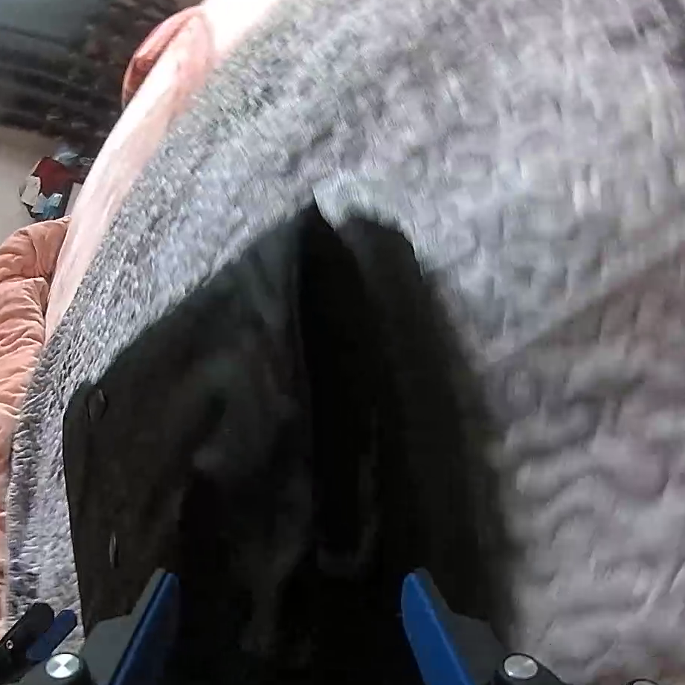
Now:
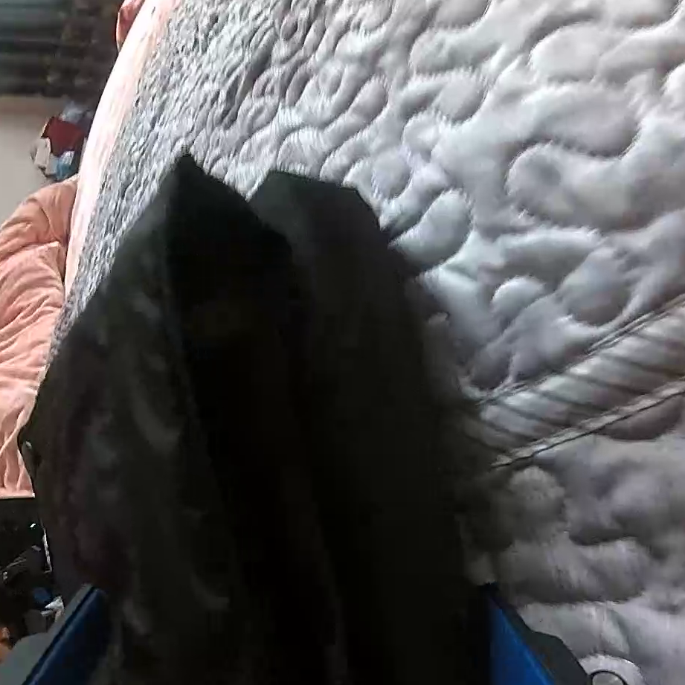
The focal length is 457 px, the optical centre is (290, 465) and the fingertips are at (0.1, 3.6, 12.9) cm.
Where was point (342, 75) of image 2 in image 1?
[395, 156]
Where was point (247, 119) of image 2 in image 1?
[307, 175]
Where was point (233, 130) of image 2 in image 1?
[293, 182]
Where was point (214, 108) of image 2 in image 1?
[272, 162]
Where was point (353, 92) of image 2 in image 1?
[402, 169]
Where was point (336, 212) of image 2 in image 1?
[389, 250]
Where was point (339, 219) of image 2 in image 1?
[392, 255]
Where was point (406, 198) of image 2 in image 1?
[441, 245]
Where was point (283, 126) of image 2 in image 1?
[344, 184]
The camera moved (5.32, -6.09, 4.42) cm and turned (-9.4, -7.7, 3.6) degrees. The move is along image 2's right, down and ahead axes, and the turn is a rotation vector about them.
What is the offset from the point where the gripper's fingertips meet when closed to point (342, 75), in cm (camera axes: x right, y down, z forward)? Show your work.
In image 1: (395, 156)
Lens distortion: too large to triangulate
Estimated depth ≈ 12.6 cm
Right of the camera ≈ 2.0 cm
Down from the camera ≈ -14.9 cm
From the fingertips = (right, down, depth) - fingertips = (2.0, -14.9, 12.6) - (0.1, 3.6, 12.9) = (1.9, -18.5, -0.3) cm
If I closed now, would that point be between the fingertips? no
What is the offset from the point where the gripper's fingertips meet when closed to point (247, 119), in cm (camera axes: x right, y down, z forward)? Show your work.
In image 1: (307, 175)
Lens distortion: too large to triangulate
Estimated depth ≈ 18.1 cm
Right of the camera ≈ -2.2 cm
Down from the camera ≈ -17.5 cm
From the fingertips = (right, down, depth) - fingertips = (-2.2, -17.5, 18.1) - (0.1, 3.6, 12.9) = (-2.3, -21.1, 5.2) cm
If I closed now, would that point be between the fingertips? no
